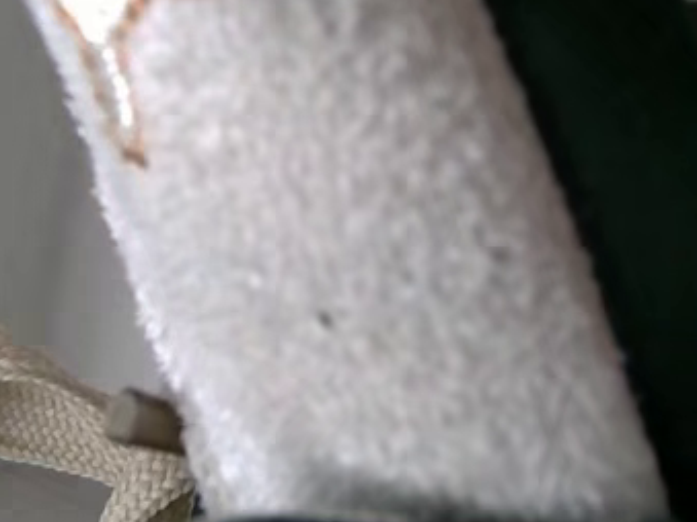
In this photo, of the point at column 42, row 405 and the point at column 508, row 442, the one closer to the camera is the point at column 508, row 442.
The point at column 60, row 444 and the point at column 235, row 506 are 5.0cm apart.
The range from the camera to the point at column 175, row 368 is 7.2cm.
